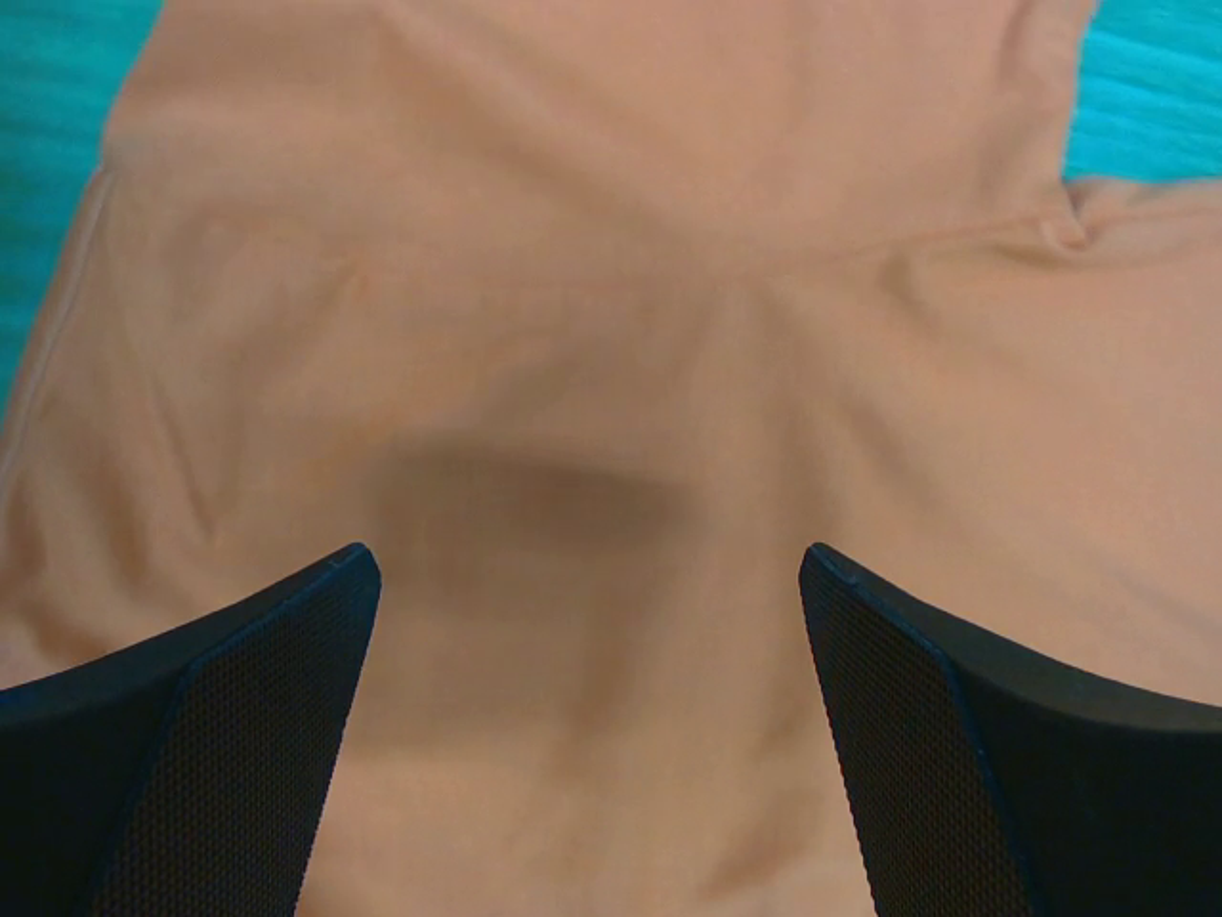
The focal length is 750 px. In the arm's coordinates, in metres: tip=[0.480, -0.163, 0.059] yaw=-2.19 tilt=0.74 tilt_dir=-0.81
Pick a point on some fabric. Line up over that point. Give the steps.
Fabric: at (592, 306)
Where the gripper would land: (564, 520)
Offset right in the image ≈ 0.007 m
Offset up in the image ≈ 0.052 m
Image right, in the arm's axes = (cos(yaw), sin(yaw)) = (cos(-2.19), sin(-2.19)) = (-0.580, -0.814)
Image up, in the arm's axes = (-sin(yaw), cos(yaw)) = (0.814, -0.580)
Move = offset right × image right + offset up × image up = 0.007 × (-0.580, -0.814) + 0.052 × (0.814, -0.580) = (0.038, -0.036) m
Target = tip + move = (0.480, -0.163) + (0.038, -0.036) = (0.518, -0.199) m
Length of the move = √(0.038² + (-0.036)²) = 0.052 m
Lined up before moving (within 0.02 m)? 0.052 ≥ 0.02, so no
